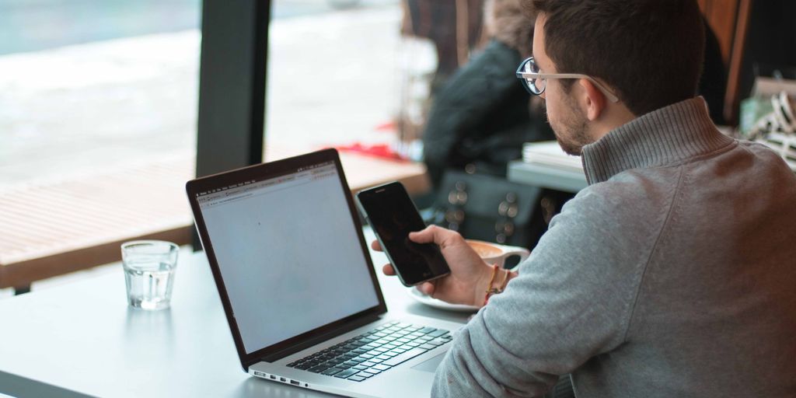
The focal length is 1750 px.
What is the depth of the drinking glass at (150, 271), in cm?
226.5
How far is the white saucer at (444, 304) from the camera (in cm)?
231.5
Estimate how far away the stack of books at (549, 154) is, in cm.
336.5
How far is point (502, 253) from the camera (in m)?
2.402
